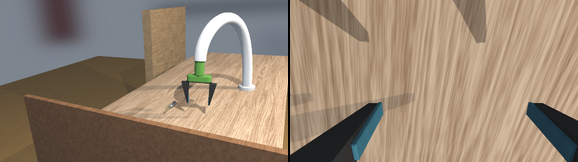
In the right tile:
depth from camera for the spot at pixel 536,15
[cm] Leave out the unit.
14.1
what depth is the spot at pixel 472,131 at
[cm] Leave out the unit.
18.6
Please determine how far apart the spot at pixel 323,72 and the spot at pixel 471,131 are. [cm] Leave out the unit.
15.5
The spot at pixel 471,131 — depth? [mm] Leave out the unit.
186
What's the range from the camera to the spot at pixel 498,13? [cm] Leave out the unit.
14.1
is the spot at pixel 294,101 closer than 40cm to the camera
Yes
